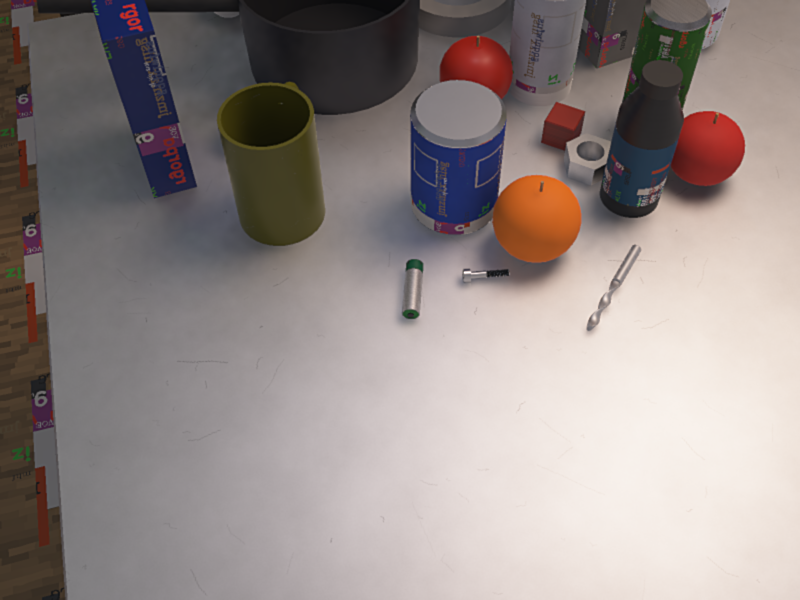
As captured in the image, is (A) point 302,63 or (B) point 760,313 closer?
(B) point 760,313

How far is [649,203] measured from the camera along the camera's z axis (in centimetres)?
78.2

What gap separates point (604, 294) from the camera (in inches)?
29.05

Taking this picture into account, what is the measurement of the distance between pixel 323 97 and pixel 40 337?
941 mm

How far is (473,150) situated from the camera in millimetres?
702

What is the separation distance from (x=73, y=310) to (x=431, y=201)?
0.299 meters

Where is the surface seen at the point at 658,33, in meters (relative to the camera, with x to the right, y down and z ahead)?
(0.206, -0.213, 0.746)

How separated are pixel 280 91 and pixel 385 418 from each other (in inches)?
10.60

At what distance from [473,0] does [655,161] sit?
332 millimetres

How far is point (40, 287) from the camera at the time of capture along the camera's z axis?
5.403 feet

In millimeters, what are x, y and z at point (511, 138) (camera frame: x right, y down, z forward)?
(102, -147, 851)

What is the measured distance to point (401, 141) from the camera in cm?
85.1

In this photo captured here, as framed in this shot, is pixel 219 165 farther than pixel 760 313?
Yes

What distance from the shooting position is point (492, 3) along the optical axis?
0.929m

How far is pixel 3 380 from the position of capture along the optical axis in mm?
1535

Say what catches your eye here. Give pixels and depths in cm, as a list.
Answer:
- battery (412, 289): 73.4 cm
- box (145, 93): 72.5 cm

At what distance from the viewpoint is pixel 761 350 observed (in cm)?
71.4
